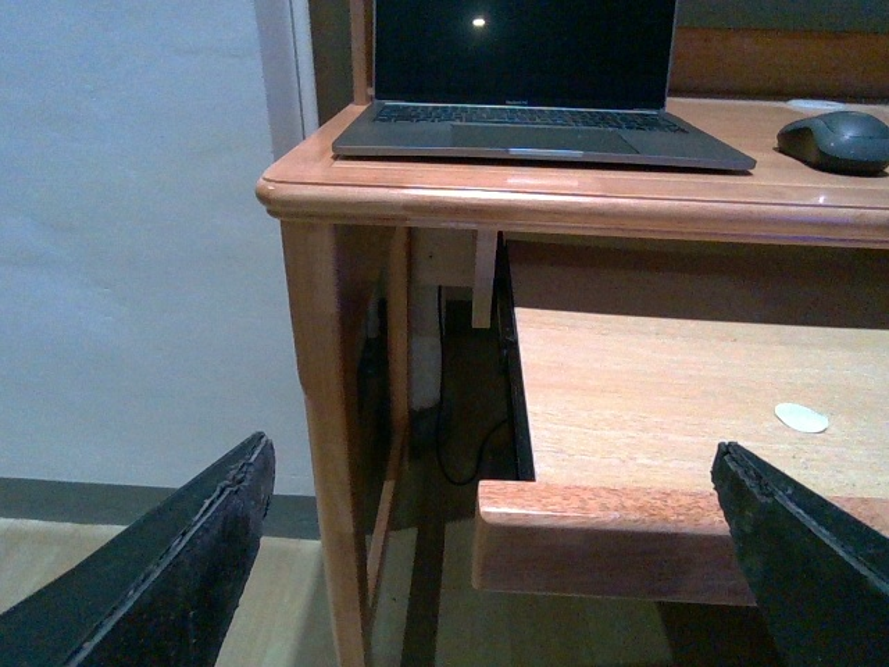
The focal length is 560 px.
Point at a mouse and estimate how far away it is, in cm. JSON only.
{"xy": [838, 139], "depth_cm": 39.2}
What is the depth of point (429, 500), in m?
1.027
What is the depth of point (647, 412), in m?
0.288
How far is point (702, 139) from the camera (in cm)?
43.0
